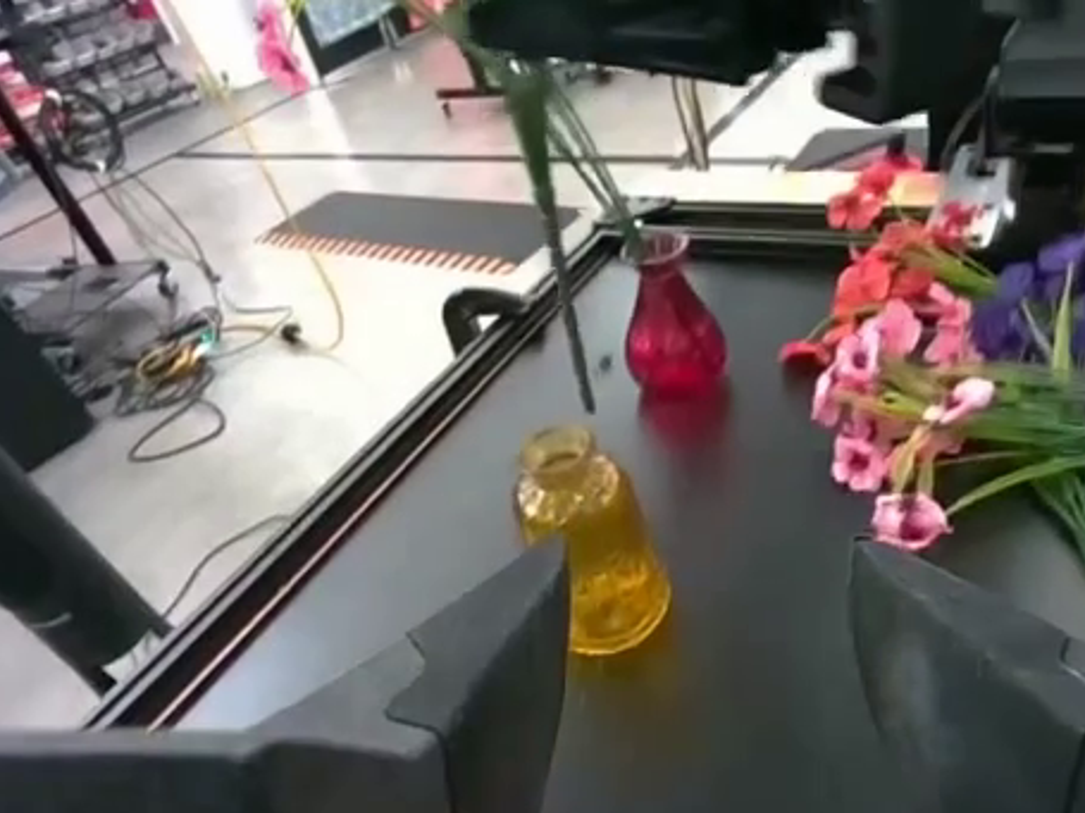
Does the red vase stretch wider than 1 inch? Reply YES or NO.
YES
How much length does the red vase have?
4.3 inches
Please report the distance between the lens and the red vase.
19.6 inches
